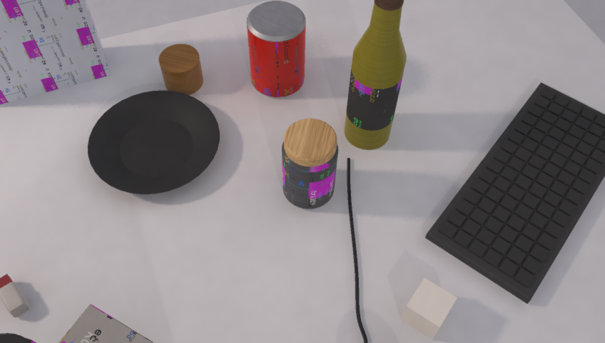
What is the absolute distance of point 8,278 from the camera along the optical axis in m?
0.64

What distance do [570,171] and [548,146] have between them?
0.141ft

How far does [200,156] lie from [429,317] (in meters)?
0.33

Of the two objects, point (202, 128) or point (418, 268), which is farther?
point (202, 128)

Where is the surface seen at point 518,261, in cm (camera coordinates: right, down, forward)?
(23.9, 10.0, 66.0)

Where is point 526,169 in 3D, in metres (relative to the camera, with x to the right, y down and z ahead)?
(0.274, -0.002, 0.731)

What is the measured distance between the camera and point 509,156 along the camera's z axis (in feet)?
2.44

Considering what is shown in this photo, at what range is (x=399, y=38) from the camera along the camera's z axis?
0.64 m

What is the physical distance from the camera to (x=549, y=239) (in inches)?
26.64

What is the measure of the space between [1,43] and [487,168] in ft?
2.01

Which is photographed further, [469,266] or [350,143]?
[350,143]

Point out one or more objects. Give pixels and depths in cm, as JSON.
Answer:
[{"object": "cylinder", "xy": [181, 68], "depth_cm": 78.0}, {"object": "can", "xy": [277, 48], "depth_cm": 73.4}, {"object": "jar", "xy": [309, 163], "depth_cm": 63.4}]

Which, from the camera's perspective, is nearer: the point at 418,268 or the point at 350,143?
the point at 418,268

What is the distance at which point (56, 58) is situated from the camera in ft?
2.54

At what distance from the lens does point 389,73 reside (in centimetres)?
65.3

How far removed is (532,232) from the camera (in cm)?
68.2

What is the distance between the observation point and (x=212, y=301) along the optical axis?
25.47 inches

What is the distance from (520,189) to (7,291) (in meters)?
0.59
